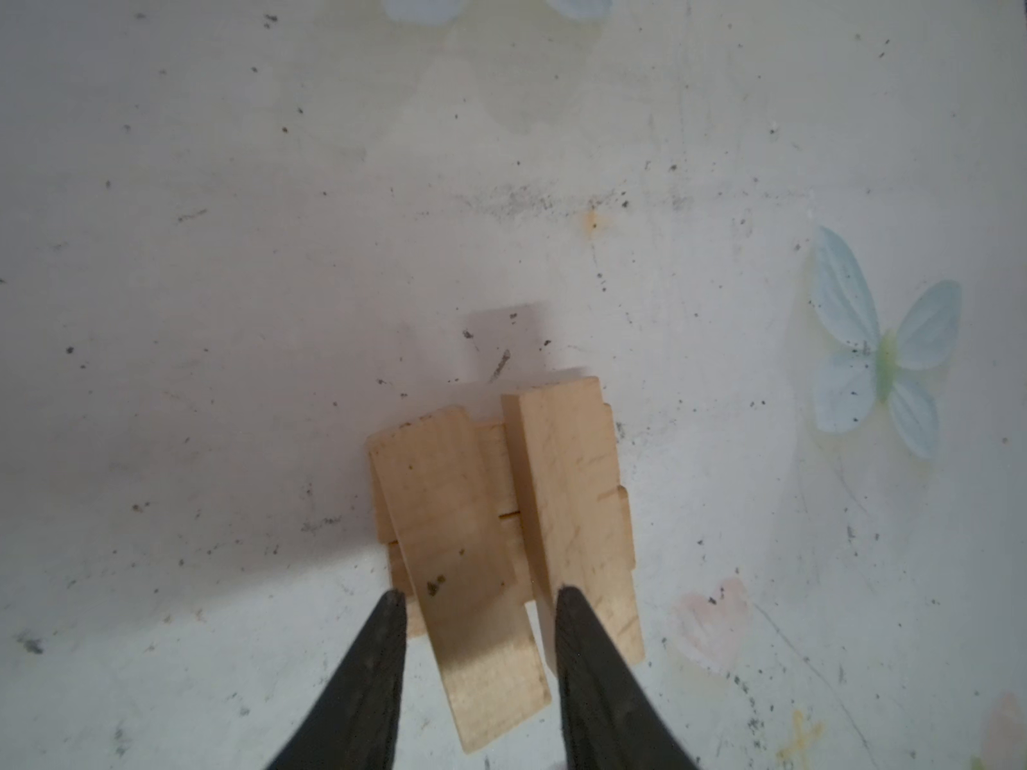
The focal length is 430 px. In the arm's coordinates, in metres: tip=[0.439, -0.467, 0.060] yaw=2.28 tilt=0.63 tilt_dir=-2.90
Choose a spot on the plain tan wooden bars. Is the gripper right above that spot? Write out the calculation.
Plain tan wooden bars: pixel (456, 520)
Spot straight below the gripper: (465, 600)
Error right in the picture ≈ -0.003 m
Error up in the picture ≈ 0.018 m
Picture right, in the arm's axes = (cos(yaw), sin(yaw)) = (cos(2.28), sin(2.28)) = (-0.651, 0.759)
Picture up, in the arm's axes = (-sin(yaw), cos(yaw)) = (-0.759, -0.651)
Move = error right · picture right + error up · picture up = -0.003 · (-0.651, 0.759) + 0.018 · (-0.759, -0.651) = (-0.012, -0.014) m
New position = tip + move = (0.439, -0.467) + (-0.012, -0.014) = (0.427, -0.481) m
Length of the move = √((-0.012)² + (-0.014)²) = 0.018 m
Lined up (within 0.02 m)? 0.018 < 0.02, so yes
